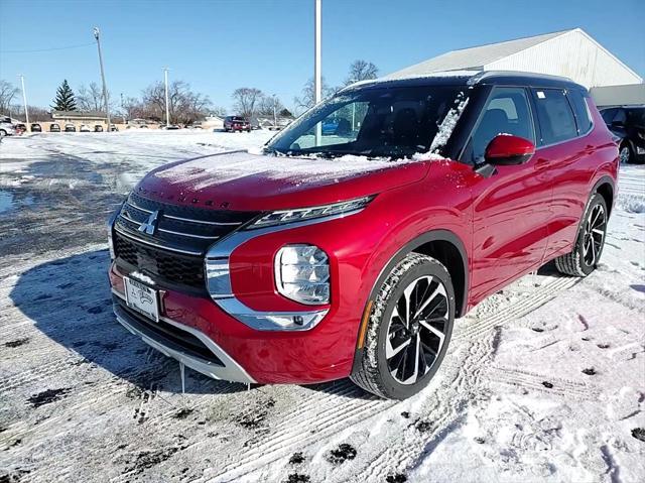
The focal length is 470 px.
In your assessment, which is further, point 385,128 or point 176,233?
point 385,128

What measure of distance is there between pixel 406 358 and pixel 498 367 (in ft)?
2.37

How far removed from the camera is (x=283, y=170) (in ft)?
8.66

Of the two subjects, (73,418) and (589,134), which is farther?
(589,134)

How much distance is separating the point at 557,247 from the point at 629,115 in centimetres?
1226

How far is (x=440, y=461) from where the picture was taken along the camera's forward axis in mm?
2090

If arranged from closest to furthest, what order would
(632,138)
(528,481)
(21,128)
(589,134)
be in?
(528,481)
(589,134)
(632,138)
(21,128)

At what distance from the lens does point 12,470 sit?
206 centimetres

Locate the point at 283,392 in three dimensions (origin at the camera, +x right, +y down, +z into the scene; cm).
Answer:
(-22, 85, 266)

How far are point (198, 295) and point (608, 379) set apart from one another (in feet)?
7.77

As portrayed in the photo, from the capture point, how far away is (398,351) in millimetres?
2439

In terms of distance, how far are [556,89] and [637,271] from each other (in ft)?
6.71

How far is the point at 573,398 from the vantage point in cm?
255

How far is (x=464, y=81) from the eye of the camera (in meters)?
3.20

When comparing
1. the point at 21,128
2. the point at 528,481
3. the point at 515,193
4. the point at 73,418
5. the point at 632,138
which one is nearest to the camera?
the point at 528,481

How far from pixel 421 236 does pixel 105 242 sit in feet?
14.2

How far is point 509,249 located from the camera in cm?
319

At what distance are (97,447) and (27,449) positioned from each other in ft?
1.03

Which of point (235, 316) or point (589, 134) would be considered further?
point (589, 134)

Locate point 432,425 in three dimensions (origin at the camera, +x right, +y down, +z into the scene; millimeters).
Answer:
(549, 912, 2352)

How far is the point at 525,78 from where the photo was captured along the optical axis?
142 inches

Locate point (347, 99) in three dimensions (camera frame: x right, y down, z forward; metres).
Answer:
(0.20, -1.16, 3.85)

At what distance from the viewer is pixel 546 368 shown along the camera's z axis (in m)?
2.85
